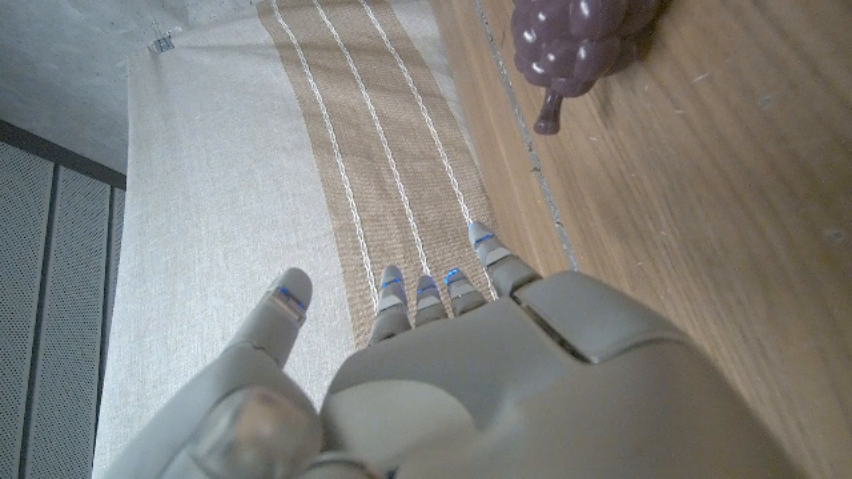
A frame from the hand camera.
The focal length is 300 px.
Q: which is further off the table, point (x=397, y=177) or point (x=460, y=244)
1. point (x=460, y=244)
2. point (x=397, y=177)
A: 2
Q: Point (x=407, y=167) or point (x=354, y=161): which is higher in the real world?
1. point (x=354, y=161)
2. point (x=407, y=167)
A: 1
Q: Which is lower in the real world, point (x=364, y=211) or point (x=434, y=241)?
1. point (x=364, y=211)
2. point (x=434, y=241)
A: 2
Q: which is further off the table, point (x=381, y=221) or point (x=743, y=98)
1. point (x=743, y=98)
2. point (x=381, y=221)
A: 2
